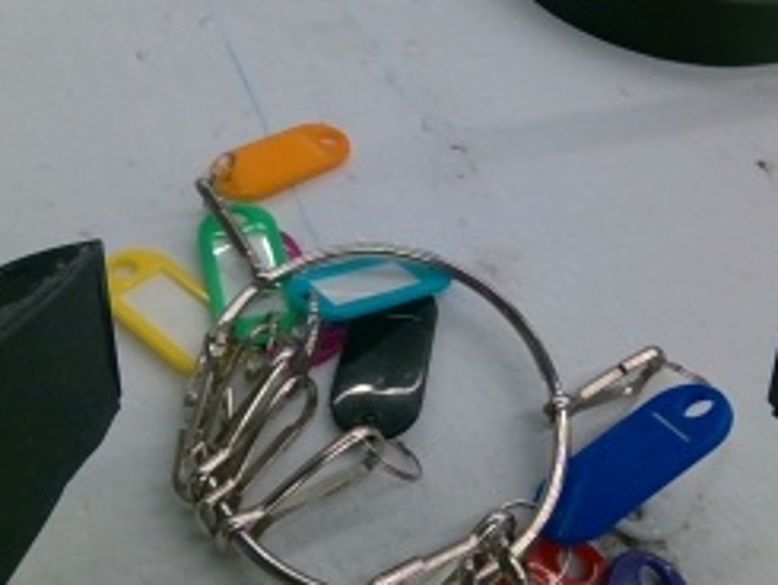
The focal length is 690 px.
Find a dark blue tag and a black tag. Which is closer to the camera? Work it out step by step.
Dark blue tag: at (636, 459), depth ~ 14.4 cm
Black tag: at (392, 364), depth ~ 16.6 cm
Compare the depths: 14.4 < 16.6
Closer: dark blue tag
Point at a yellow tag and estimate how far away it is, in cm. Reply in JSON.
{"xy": [154, 306], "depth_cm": 17.3}
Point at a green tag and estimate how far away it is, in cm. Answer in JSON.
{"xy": [230, 259], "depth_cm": 18.3}
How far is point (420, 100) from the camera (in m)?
0.252
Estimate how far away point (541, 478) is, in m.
0.156
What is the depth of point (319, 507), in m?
0.145
